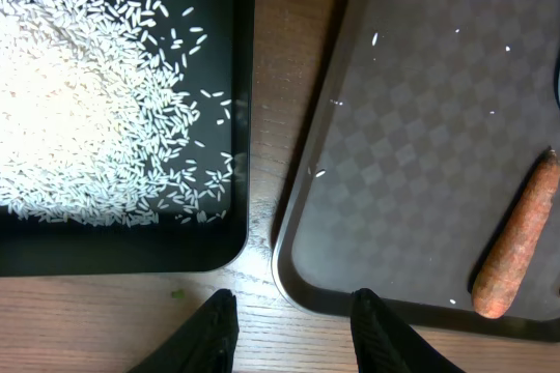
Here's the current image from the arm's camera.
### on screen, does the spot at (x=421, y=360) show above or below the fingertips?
Below.

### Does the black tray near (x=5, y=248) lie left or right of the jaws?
Left.

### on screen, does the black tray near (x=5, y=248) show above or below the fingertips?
Above.

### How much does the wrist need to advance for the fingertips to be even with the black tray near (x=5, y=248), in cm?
About 8.4 centimeters.

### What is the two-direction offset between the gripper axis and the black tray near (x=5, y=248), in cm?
Left by 16.2 centimeters; down by 4.3 centimeters.

